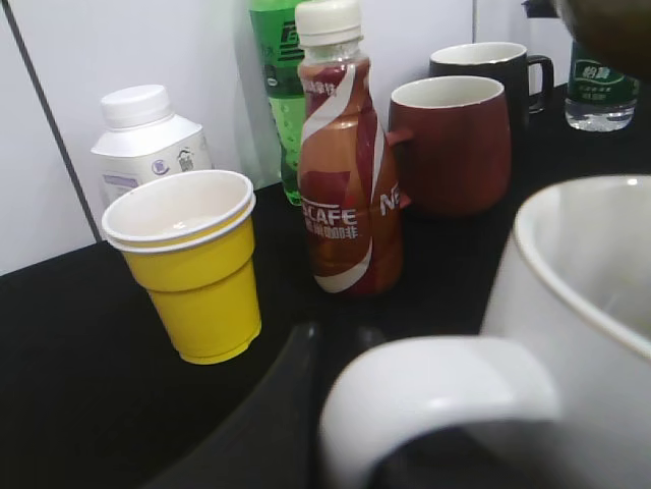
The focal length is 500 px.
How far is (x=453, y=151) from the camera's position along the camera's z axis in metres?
0.331

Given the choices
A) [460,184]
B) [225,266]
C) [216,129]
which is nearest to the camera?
[225,266]

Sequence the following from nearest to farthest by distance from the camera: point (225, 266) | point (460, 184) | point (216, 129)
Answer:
point (225, 266) → point (460, 184) → point (216, 129)

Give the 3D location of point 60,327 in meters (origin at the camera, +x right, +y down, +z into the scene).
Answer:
(-0.155, 0.059, 0.295)

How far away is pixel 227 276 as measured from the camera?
235mm

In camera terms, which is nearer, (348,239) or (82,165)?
(348,239)

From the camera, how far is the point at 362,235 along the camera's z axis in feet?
0.867

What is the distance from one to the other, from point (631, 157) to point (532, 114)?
0.414 ft

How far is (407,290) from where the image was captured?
0.283 m

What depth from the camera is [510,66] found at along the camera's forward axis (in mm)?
419

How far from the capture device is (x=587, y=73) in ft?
1.455

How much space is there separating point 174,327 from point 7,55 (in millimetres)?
215

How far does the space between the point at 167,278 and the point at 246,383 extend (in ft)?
0.205

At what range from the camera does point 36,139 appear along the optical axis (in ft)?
1.126

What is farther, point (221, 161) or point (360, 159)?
point (221, 161)

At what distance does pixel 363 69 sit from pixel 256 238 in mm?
159

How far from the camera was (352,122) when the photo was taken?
0.249m

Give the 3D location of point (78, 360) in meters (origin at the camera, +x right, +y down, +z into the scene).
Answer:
(-0.131, 0.070, 0.268)

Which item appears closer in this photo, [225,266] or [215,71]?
[225,266]

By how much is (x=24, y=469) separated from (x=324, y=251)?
166 mm

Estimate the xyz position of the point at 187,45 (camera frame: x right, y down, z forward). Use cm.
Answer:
(-10.3, -13.5, 37.4)

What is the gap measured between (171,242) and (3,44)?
210 millimetres

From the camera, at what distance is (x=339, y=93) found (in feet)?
0.801
